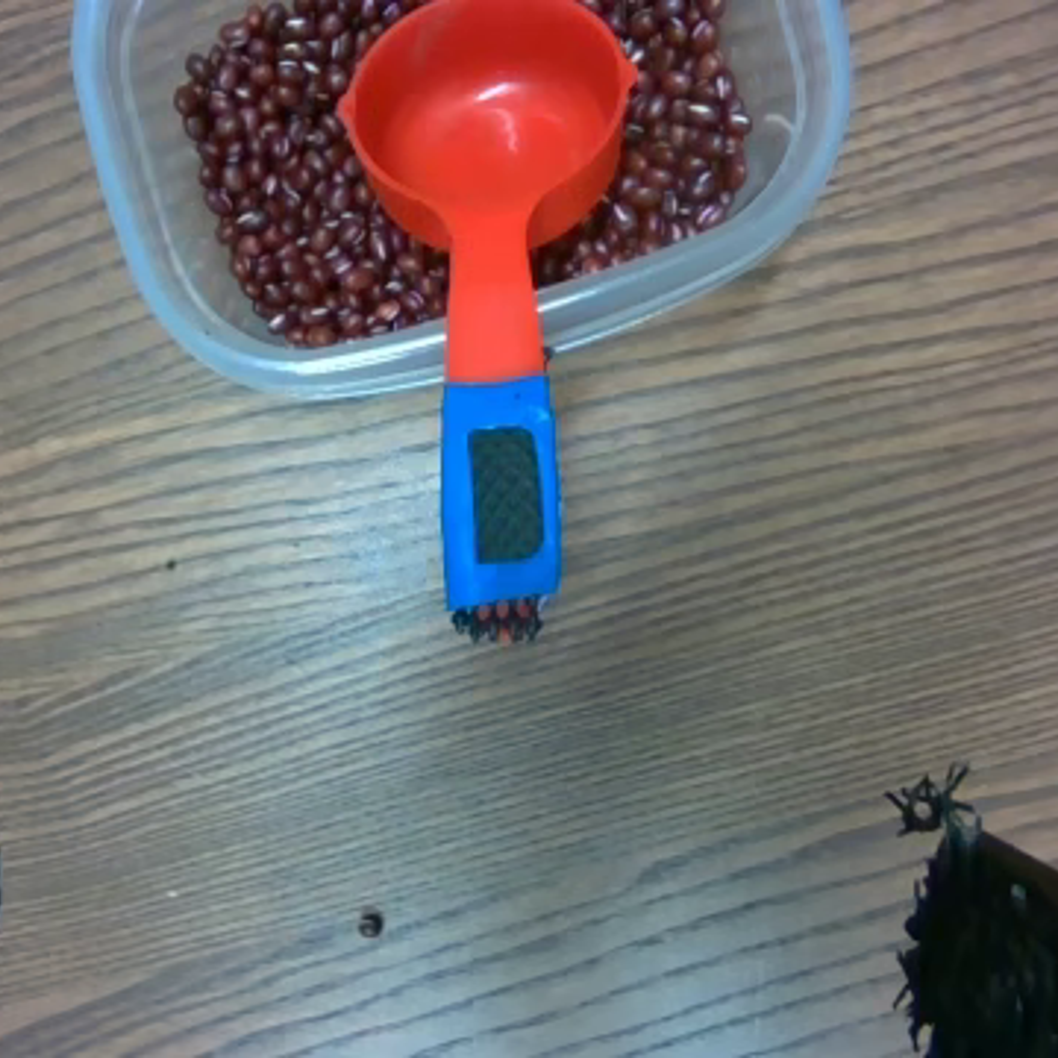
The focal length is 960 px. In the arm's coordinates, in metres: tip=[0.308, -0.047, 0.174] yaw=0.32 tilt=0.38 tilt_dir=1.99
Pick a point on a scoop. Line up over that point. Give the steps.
Scoop: at (489, 89)
Where the gripper would land: (492, 614)
Offset right in the image ≈ -0.002 m
Offset up in the image ≈ 0.138 m
Image right, in the arm's axes = (cos(yaw), sin(yaw)) = (cos(0.32), sin(0.32)) = (0.949, 0.315)
Image up, in the arm's axes = (-sin(yaw), cos(yaw)) = (-0.315, 0.949)
Move = offset right · image right + offset up · image up = -0.002 · (0.949, 0.315) + 0.138 · (-0.315, 0.949) = (-0.045, 0.130) m
New position = tip + move = (0.308, -0.047) + (-0.045, 0.130) = (0.263, 0.083) m
Distance to move = √((-0.045)² + 0.130²) = 0.138 m
Lined up before the move (within 0.02 m)? 0.138 ≥ 0.02, so no
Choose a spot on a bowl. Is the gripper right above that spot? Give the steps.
Bowl: at (183, 268)
Where the gripper would land: (492, 614)
Offset right in the image ≈ -0.070 m
Offset up in the image ≈ 0.085 m
Image right, in the arm's axes = (cos(yaw), sin(yaw)) = (cos(0.32), sin(0.32)) = (0.949, 0.315)
Image up, in the arm's axes = (-sin(yaw), cos(yaw)) = (-0.315, 0.949)
Move = offset right · image right + offset up · image up = -0.070 · (0.949, 0.315) + 0.085 · (-0.315, 0.949) = (-0.093, 0.059) m
New position = tip + move = (0.308, -0.047) + (-0.093, 0.059) = (0.215, 0.012) m
Distance to move = √((-0.093)² + 0.059²) = 0.110 m
Lined up (within 0.02 m)? 0.110 ≥ 0.02, so no
